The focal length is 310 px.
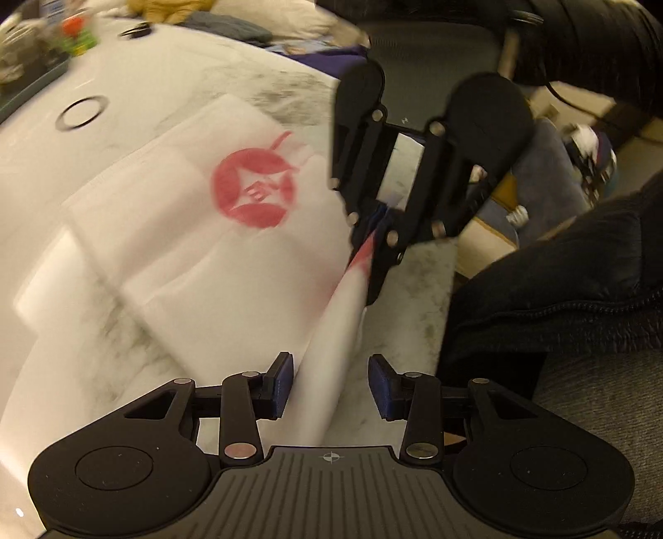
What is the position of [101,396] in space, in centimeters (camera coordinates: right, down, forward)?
(-12.9, 6.2, 13.0)

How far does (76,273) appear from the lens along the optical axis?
148 millimetres

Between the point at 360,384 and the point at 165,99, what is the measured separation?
306 millimetres

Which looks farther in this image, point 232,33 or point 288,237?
point 232,33

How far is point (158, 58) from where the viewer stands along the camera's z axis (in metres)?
0.255

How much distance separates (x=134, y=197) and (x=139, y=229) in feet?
0.096

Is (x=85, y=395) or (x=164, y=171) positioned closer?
(x=85, y=395)

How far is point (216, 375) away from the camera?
0.150 metres

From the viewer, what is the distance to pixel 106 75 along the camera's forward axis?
0.220 m

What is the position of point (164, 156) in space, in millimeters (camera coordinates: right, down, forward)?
(-129, -101, 200)

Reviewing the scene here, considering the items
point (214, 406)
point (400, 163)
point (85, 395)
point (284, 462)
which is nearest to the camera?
point (284, 462)

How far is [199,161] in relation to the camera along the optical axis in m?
0.208

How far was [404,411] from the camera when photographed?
93 mm

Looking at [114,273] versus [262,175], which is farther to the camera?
[262,175]

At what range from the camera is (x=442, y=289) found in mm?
246

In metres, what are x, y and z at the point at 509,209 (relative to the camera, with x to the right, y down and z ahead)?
(0.620, -0.266, 0.926)

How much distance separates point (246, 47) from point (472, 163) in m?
0.380

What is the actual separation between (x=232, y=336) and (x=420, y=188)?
0.398 feet

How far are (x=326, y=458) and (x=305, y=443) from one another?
0.078 metres

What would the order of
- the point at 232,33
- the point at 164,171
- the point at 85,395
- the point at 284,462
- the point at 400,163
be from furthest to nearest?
1. the point at 232,33
2. the point at 400,163
3. the point at 164,171
4. the point at 85,395
5. the point at 284,462

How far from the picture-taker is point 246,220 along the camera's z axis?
20.3 centimetres

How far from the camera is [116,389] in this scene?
0.136 meters

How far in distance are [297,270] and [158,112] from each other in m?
0.206
